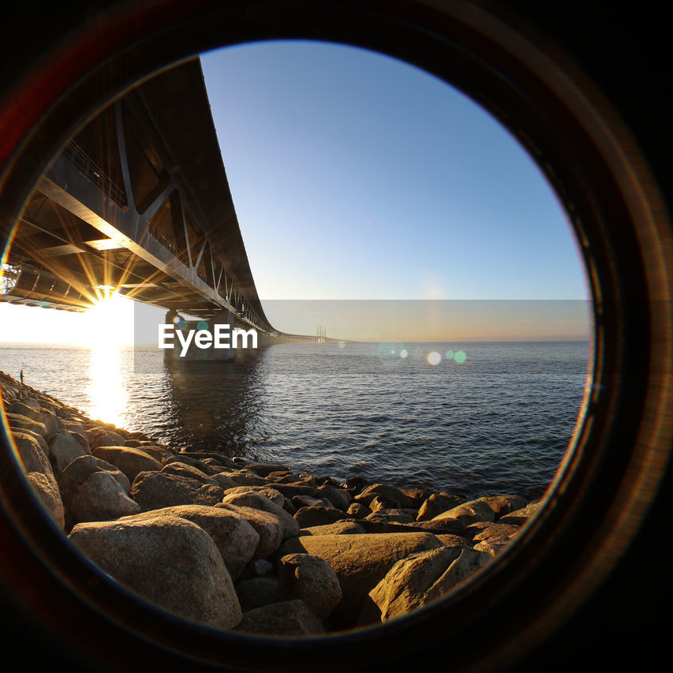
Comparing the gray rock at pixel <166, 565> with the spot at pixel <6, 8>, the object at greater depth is the gray rock at pixel <166, 565>.
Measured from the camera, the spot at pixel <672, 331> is 1.9 m away.
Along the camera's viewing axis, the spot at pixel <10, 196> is 2.0 m out.
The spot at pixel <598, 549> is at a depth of 1.9 m.
